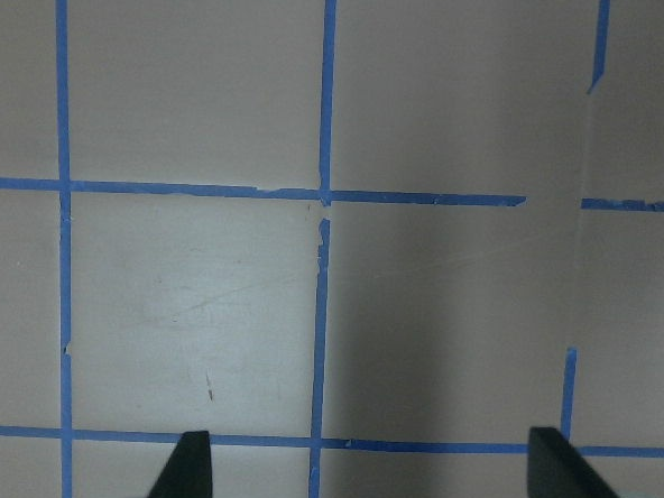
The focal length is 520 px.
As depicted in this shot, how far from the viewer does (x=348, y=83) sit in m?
0.468

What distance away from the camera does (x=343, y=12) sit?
462mm

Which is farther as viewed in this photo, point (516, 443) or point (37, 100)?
point (516, 443)

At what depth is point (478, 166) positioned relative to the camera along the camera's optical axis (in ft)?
1.563

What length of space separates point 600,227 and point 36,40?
1.764 ft

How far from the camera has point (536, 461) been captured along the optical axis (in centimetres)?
14.0

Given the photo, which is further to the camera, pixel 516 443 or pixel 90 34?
pixel 516 443

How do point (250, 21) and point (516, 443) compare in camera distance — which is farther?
point (516, 443)

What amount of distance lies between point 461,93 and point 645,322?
0.276 metres

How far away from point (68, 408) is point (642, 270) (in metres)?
0.557

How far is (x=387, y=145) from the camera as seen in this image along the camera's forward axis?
0.474 metres

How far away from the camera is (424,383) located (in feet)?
1.627

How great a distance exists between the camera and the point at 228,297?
1.593 feet

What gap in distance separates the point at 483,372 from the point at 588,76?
287 millimetres

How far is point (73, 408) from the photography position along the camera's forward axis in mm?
494

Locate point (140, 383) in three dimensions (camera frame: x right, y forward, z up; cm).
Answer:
(-18.2, 49.2, -12.8)

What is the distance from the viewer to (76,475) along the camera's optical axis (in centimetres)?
50.0

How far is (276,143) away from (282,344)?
18.8cm

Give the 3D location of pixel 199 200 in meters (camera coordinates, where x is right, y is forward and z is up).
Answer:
(-0.122, 0.476, 0.045)

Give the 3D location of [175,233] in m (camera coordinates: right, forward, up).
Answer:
(-0.145, 0.479, 0.014)

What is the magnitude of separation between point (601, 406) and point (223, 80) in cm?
46.8
